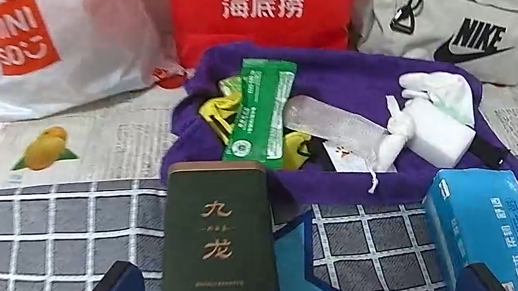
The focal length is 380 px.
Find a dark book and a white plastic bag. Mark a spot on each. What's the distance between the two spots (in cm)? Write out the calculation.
Dark book: at (219, 253), depth ≈ 24.5 cm
White plastic bag: at (56, 32), depth ≈ 30.3 cm
Difference in the image plane ≈ 26.8 cm
Depth difference = 30.3 - 24.5 = 5.8 cm
Distance = √(difference in the image plane² + depth difference²) = √(26.8² + 5.8²) = 27.4 cm
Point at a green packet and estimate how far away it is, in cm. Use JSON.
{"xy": [267, 79], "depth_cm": 37.4}
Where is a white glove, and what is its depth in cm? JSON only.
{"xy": [447, 90], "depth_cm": 41.3}
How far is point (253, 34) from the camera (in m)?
0.452
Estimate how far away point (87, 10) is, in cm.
30.7
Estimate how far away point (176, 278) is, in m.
0.230
